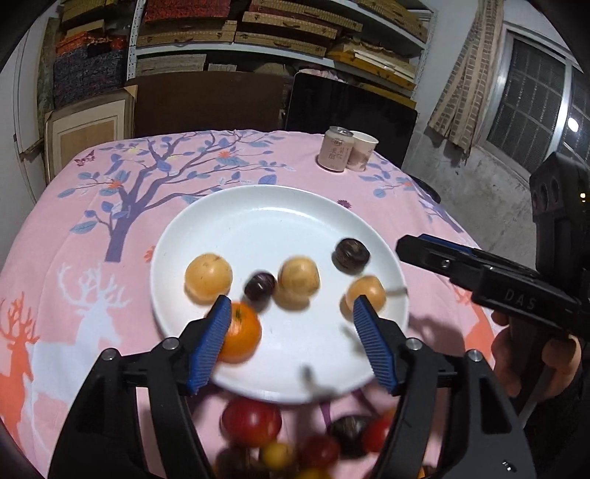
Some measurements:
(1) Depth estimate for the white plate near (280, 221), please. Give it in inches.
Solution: 11.6in.
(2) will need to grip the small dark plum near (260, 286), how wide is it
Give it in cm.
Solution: 2.8cm.
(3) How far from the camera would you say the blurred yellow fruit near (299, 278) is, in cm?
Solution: 18.8cm.
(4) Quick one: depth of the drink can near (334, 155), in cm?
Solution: 45.0cm.
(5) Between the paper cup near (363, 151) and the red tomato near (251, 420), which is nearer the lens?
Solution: The red tomato.
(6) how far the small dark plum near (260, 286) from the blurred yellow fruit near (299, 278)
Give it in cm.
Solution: 3.3cm.
